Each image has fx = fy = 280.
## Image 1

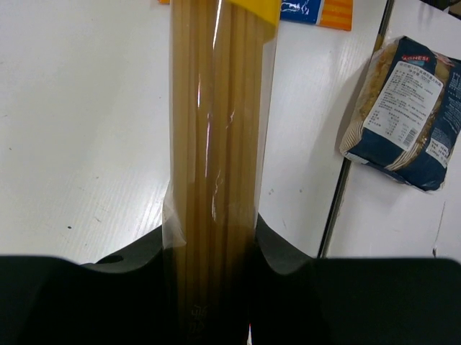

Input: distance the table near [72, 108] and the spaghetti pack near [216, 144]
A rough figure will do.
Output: Close to 13in.
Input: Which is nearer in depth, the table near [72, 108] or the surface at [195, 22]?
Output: The surface at [195, 22] is closer.
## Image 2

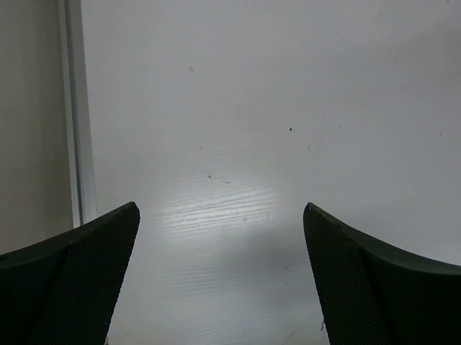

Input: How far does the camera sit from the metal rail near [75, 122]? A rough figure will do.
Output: It's 16in away.
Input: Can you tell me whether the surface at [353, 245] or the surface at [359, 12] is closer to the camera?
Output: The surface at [353, 245] is closer to the camera.
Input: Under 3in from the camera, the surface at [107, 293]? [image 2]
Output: Nope.
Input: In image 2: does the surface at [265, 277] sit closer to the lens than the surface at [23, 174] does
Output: Yep.
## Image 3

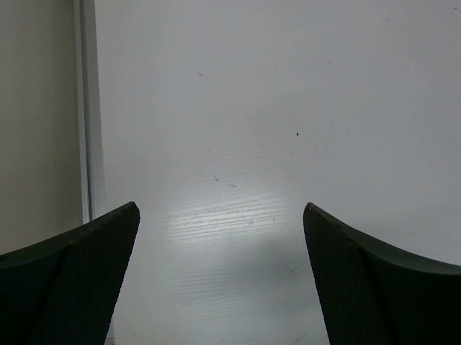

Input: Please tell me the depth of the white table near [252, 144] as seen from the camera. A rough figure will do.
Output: It's about 15in away.
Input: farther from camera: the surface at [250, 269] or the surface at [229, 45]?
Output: I think the surface at [229, 45].
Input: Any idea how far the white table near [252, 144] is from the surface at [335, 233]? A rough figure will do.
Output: Roughly 11in in a straight line.
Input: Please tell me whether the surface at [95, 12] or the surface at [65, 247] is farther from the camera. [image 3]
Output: The surface at [95, 12] is farther.
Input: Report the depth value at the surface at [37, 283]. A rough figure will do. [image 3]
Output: Close to 3in.
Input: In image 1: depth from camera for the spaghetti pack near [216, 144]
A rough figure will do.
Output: About 3in from the camera.
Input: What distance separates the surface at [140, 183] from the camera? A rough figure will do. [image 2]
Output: I'd say 15in.
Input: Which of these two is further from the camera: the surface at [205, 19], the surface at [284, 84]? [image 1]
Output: The surface at [284, 84] is further away.
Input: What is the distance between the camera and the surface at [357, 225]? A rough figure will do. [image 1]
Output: Around 15in.
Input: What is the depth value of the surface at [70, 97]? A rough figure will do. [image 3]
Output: It's about 17in away.
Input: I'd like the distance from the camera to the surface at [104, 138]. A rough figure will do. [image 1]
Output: It's roughly 13in from the lens.
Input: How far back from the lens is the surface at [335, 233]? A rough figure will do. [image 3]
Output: About 4in.
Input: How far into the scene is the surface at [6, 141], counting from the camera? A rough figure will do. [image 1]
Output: That's 13in.
